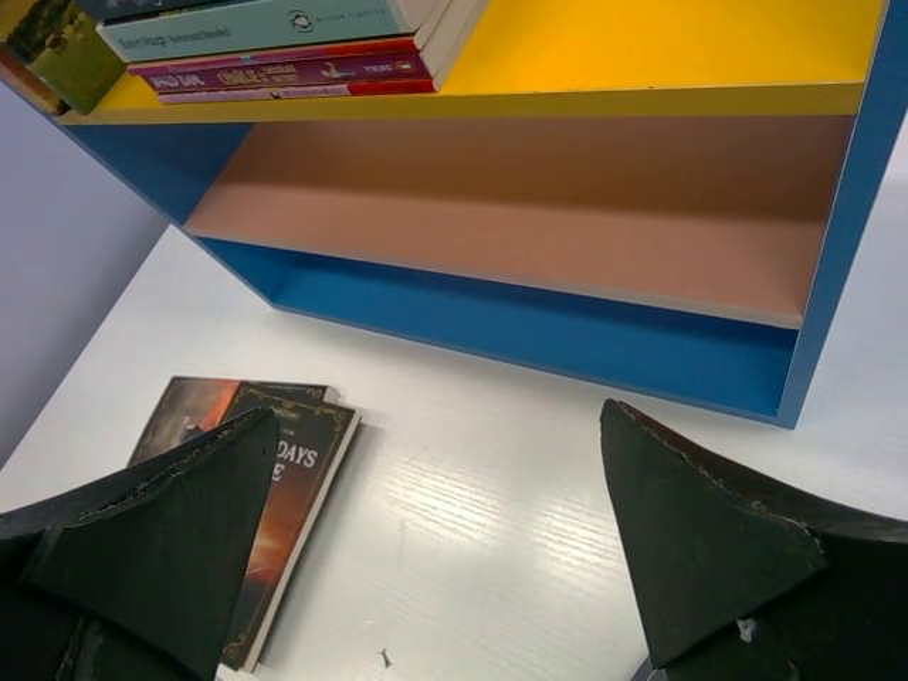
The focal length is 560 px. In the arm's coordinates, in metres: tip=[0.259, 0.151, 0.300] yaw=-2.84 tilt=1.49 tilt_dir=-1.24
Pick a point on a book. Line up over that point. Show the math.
Book: at (51, 36)
Going straight down, the gripper lands at: (610, 600)
Offset right in the picture ≈ -0.243 m
Offset up in the picture ≈ 0.288 m
Picture right, in the arm's axes = (cos(yaw), sin(yaw)) = (cos(-2.84), sin(-2.84)) = (-0.955, -0.297)
Picture up, in the arm's axes = (-sin(yaw), cos(yaw)) = (0.297, -0.955)
Move = offset right × picture right + offset up × picture up = -0.243 × (-0.955, -0.297) + 0.288 × (0.297, -0.955) = (0.318, -0.203) m
Goal = tip + move = (0.259, 0.151) + (0.318, -0.203) = (0.577, -0.052) m
Distance to move = √(0.318² + (-0.203)²) = 0.377 m
Lined up already (within 0.02 m)? 0.377 ≥ 0.02, so no
